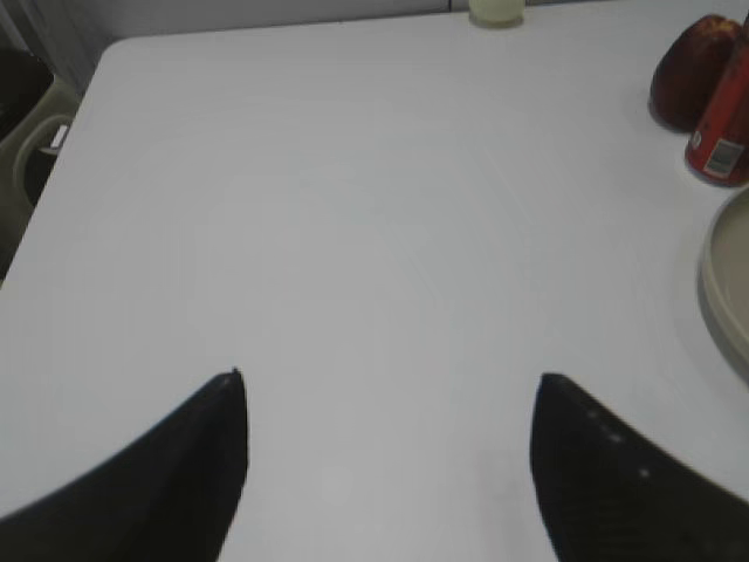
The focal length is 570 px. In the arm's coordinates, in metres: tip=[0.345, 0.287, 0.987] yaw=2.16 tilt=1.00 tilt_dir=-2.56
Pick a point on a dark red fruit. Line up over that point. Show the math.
Dark red fruit: at (693, 70)
Going straight down, the gripper lands: below the picture
Offset right in the picture ≈ 0.241 m
Offset up in the picture ≈ 0.342 m
Picture right, in the arm's axes = (cos(yaw), sin(yaw)) = (cos(2.16), sin(2.16)) = (-0.556, 0.831)
Picture up, in the arm's axes = (-sin(yaw), cos(yaw)) = (-0.831, -0.556)
Move = offset right · picture right + offset up · picture up = 0.241 · (-0.556, 0.831) + 0.342 · (-0.831, -0.556) = (-0.418, 0.010) m
Target = tip + move = (0.345, 0.287) + (-0.418, 0.010) = (-0.073, 0.297) m
Distance to move = √((-0.418)² + 0.010²) = 0.418 m
Lined up before the move (within 0.02 m)? 0.418 ≥ 0.02, so no
